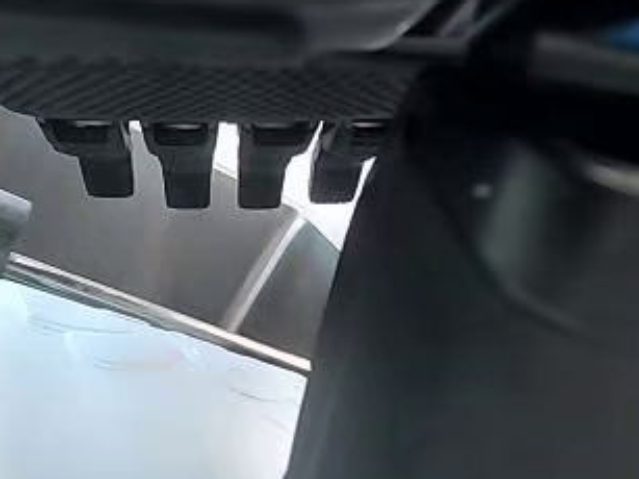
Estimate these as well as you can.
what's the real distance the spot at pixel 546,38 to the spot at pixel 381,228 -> roughly 2.1 centimetres
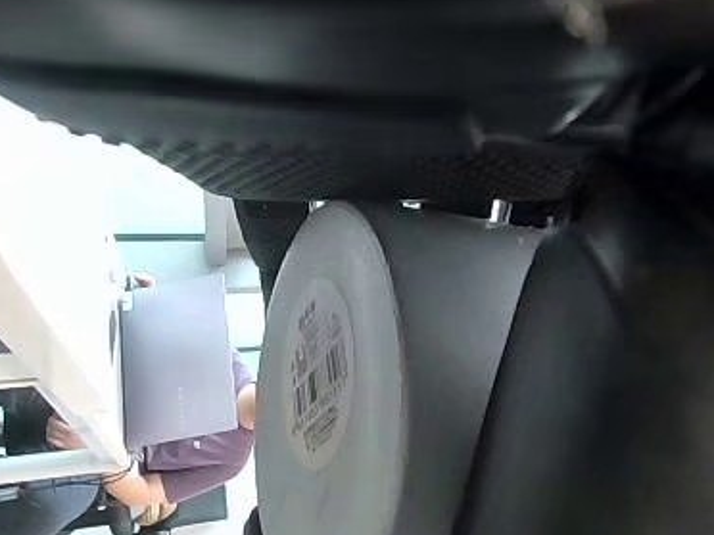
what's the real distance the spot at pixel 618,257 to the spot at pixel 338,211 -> roughly 4.2 centimetres
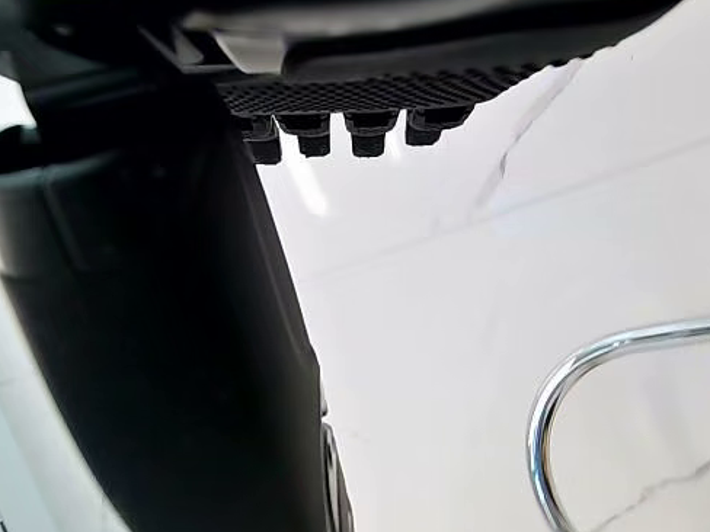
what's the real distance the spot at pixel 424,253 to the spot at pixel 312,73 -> roughly 47.1 centimetres
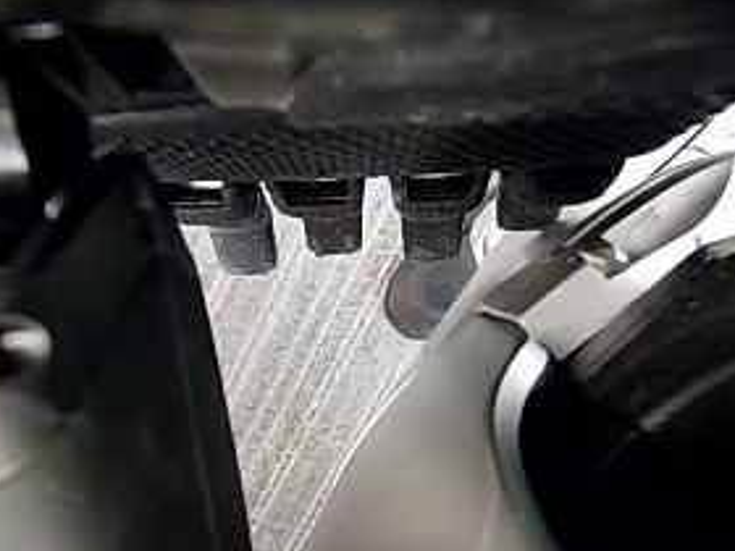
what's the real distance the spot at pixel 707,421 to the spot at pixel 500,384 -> roughly 2.4 centimetres
